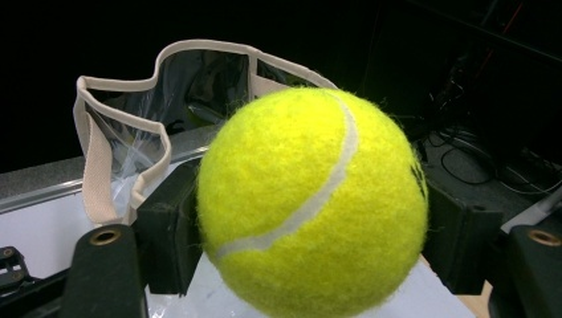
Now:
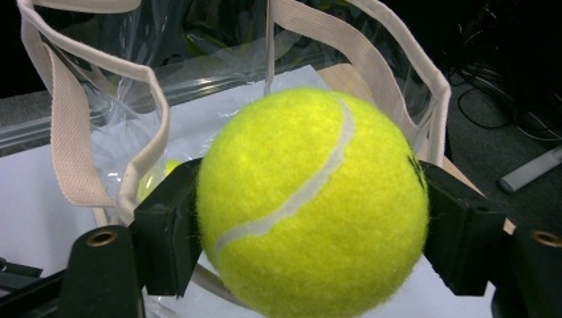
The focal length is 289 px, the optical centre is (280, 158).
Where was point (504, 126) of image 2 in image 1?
[487, 182]
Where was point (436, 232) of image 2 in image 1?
on the gripper
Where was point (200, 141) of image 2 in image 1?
hidden
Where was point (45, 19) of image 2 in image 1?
[92, 94]
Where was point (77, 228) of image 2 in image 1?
hidden
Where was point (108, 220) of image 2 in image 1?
hidden
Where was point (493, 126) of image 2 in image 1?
[477, 182]
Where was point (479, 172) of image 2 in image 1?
hidden
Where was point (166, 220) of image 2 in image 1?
on the gripper
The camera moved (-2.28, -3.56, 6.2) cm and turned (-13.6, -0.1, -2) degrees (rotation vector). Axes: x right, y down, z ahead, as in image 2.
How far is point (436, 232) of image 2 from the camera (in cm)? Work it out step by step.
Same point in image 1: it moves with the camera, so can't triangulate
Depth by eye ≈ 8.0 cm
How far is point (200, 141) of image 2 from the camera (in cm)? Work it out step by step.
Same point in image 1: hidden, so can't triangulate
Depth by eye ≈ 37.2 cm
